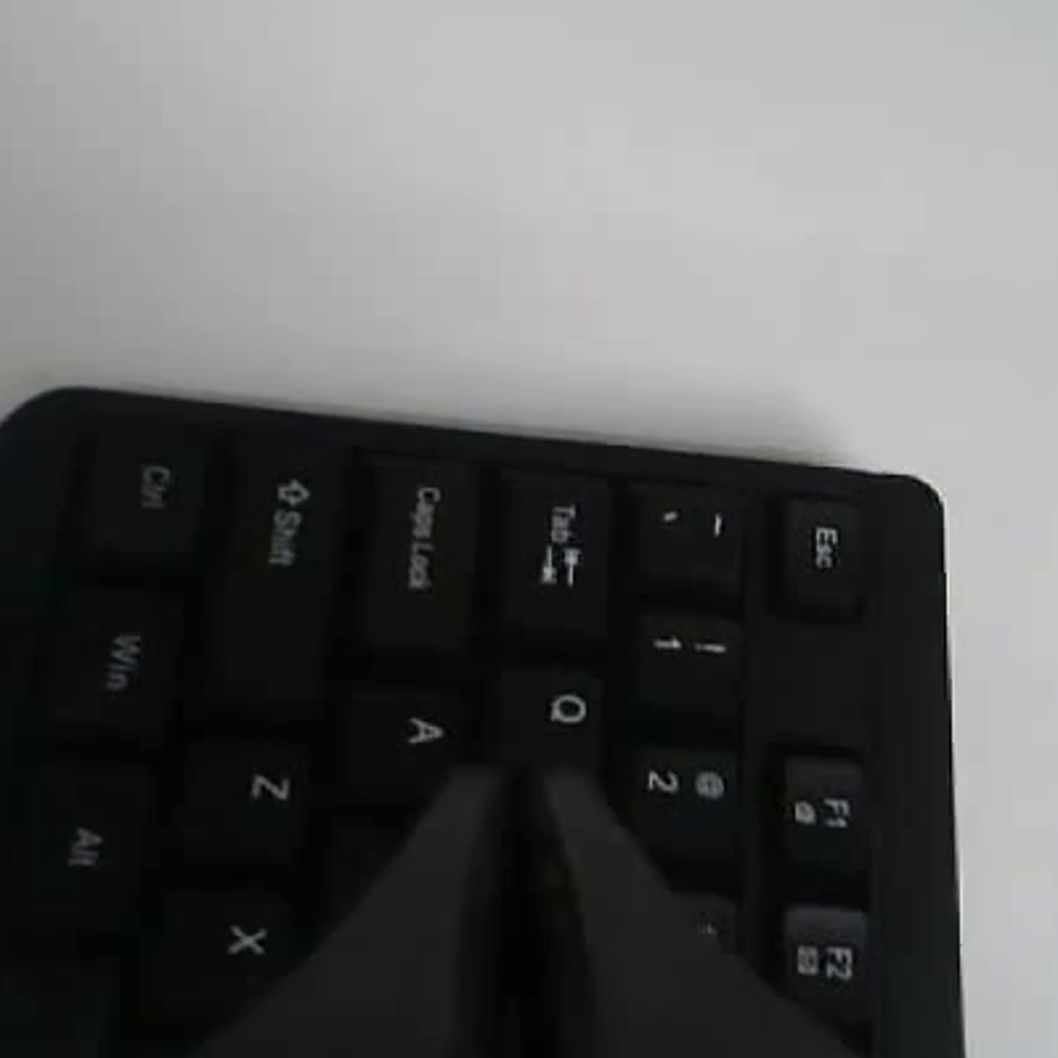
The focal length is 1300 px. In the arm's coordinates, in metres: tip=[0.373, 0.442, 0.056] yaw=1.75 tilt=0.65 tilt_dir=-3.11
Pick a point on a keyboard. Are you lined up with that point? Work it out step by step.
Keyboard: pixel (221, 635)
Where the gripper would land if lowered vertically: (447, 936)
Gap right in the picture ~ -0.033 m
Gap up in the picture ~ 0.037 m
Picture right, in the arm's axes = (cos(yaw), sin(yaw)) = (cos(1.75), sin(1.75)) = (-0.178, 0.984)
Picture up, in the arm's axes = (-sin(yaw), cos(yaw)) = (-0.984, -0.178)
Move = gap right * picture right + gap up * picture up = -0.033 * (-0.178, 0.984) + 0.037 * (-0.984, -0.178) = (-0.031, -0.039) m
Goal = tip + move = (0.373, 0.442) + (-0.031, -0.039) = (0.342, 0.403) m
Length of the move = sqrt((-0.031)**2 + (-0.039)**2) = 0.050 m
Lined up (within 0.02 m)? 0.050 >= 0.02, so no
